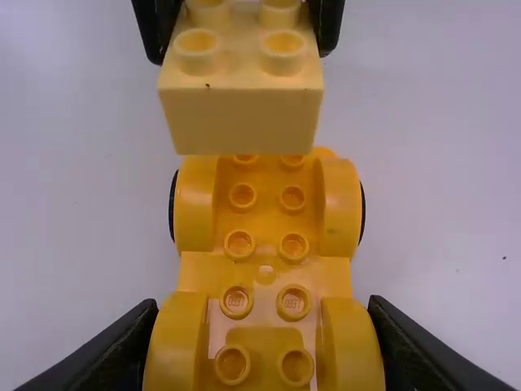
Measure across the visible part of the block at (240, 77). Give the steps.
Real size: about 3.2 cm
Opposite edges: (159, 77), (322, 77)
Size in the image = 322 - 159 = 163 px
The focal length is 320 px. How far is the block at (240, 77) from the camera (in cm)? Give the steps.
Distance from the camera = focal length * real size / size in the image = 320 * 3.2 / 163 = 6.3 cm
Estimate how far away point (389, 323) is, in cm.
7.7
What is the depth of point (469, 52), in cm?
18.8
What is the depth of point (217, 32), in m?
0.067
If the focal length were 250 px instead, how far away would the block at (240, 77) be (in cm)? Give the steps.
Distance from the camera = focal length * real size / size in the image = 250 * 3.2 / 163 = 4.9 cm
